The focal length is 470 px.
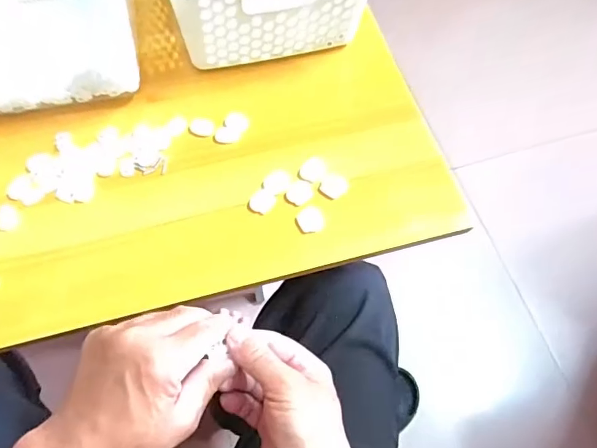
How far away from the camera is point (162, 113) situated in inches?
18.20

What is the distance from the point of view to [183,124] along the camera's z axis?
0.46 metres

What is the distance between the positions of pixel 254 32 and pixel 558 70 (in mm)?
1001

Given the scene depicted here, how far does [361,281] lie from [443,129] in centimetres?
100.6

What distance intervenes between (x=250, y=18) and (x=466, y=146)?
1.02 m

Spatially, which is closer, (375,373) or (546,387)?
(375,373)

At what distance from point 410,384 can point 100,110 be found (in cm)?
66.1

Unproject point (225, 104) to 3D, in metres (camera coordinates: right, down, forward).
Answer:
(-0.074, -0.120, 0.471)

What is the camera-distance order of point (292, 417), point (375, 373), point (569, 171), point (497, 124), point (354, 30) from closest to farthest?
1. point (292, 417)
2. point (375, 373)
3. point (354, 30)
4. point (497, 124)
5. point (569, 171)

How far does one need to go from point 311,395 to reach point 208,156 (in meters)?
0.24

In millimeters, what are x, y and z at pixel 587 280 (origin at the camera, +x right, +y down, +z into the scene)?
(774, 151, 1346)

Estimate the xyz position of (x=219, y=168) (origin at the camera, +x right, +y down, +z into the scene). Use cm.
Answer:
(-7.4, -5.2, 44.1)

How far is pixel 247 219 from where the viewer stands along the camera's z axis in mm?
427

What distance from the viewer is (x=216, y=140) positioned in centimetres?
45.2

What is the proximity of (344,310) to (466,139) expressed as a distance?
100.9 centimetres

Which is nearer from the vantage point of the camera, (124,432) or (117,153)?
(124,432)

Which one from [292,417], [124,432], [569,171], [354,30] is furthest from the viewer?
[569,171]

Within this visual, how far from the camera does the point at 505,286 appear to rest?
988 mm

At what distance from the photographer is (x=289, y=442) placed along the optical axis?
0.999ft

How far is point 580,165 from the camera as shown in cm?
141.3

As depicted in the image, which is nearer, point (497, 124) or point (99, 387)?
point (99, 387)

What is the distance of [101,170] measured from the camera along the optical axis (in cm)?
43.2

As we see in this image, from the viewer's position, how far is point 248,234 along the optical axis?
0.43 meters
